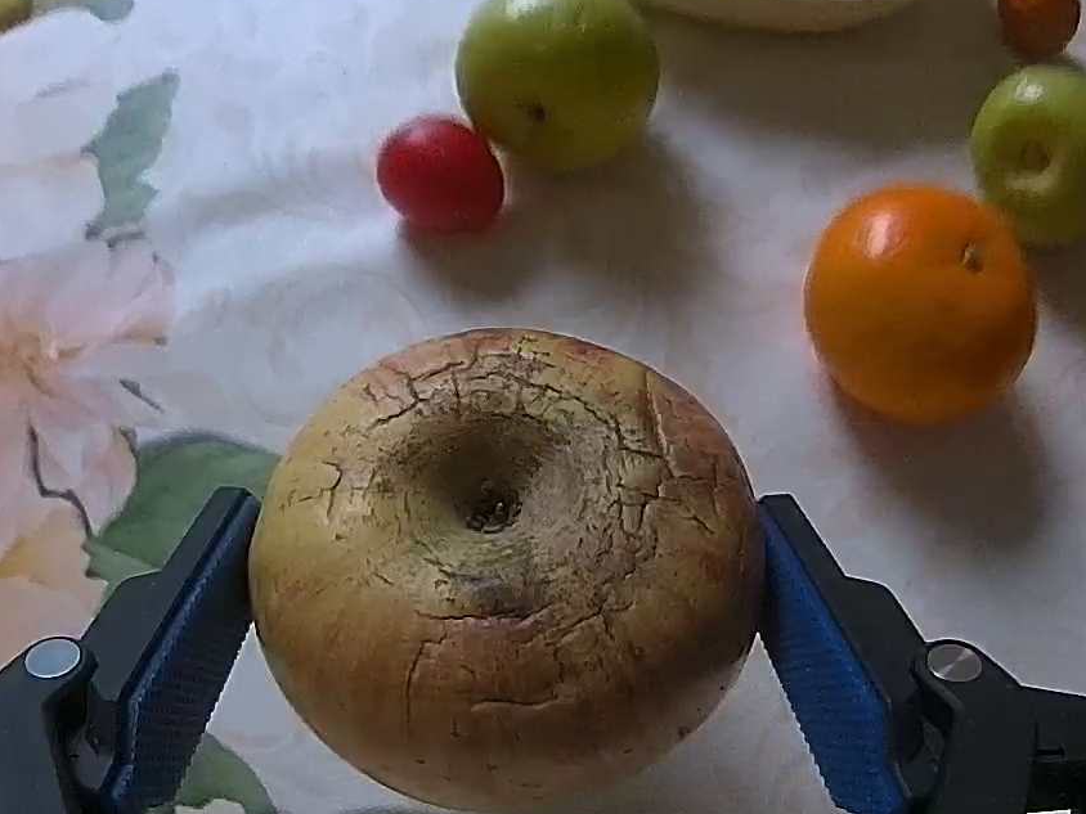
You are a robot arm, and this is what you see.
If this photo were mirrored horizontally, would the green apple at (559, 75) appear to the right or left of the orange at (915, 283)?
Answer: right
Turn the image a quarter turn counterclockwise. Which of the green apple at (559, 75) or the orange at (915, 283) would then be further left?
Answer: the green apple
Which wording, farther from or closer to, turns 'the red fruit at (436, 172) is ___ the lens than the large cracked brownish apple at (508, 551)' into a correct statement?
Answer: farther from
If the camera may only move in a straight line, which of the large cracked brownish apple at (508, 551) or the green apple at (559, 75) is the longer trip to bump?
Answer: the green apple
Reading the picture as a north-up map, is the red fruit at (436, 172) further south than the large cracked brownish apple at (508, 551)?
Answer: no
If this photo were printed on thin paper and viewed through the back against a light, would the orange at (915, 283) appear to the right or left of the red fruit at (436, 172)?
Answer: left
